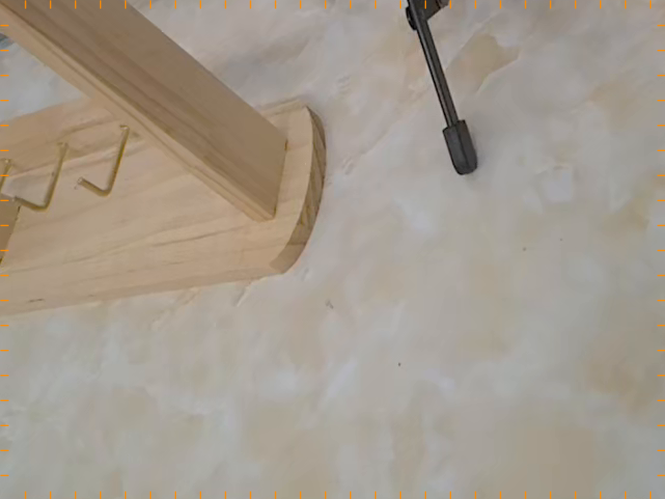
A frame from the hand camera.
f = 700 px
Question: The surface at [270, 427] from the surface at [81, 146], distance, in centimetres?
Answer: Approx. 14.4 cm

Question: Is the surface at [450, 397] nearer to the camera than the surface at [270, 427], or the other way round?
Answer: The surface at [450, 397]

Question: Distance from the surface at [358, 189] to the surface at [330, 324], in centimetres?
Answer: Approx. 6.3 cm

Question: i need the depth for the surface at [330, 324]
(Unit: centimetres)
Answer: Approx. 32.2 cm

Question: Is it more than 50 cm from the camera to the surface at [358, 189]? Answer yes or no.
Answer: No

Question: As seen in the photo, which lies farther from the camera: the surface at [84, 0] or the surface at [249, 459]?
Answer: The surface at [249, 459]

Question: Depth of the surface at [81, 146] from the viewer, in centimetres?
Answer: Approx. 33.0 cm

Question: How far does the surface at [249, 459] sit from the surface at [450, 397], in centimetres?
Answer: Approx. 9.7 cm

